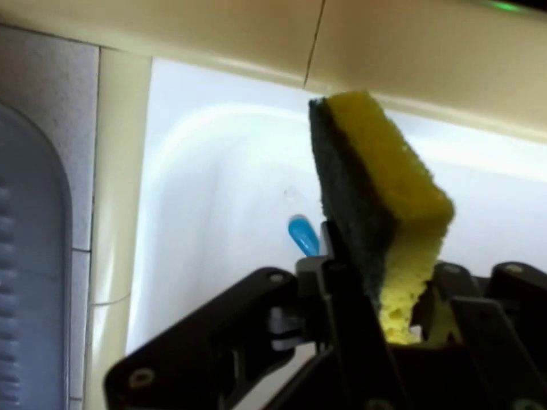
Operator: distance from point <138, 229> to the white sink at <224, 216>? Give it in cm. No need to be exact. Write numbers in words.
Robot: sixteen centimetres
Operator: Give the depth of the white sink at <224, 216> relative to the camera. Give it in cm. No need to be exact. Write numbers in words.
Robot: forty centimetres
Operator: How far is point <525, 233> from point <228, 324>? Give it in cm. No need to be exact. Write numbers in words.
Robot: thirty-nine centimetres
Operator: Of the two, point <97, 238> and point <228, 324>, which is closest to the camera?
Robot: point <228, 324>
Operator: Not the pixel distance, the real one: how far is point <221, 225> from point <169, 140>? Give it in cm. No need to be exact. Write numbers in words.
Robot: eighteen centimetres
